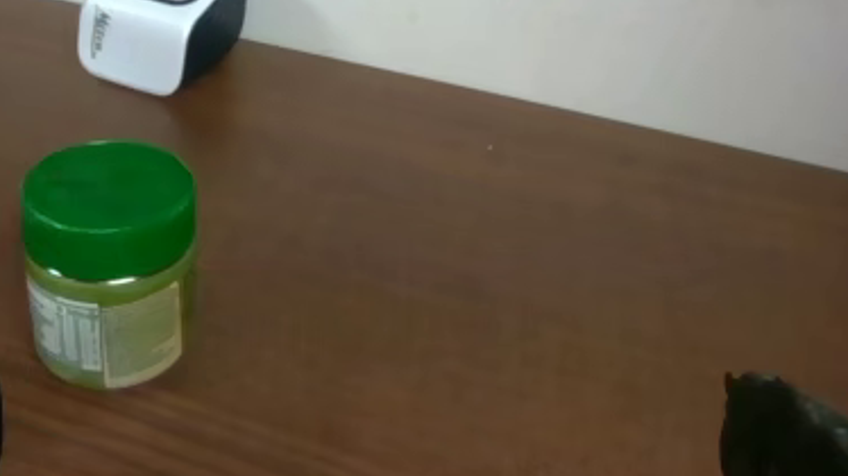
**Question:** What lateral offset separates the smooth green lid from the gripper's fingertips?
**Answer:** left 4 inches

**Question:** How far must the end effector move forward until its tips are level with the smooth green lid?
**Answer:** 7 inches

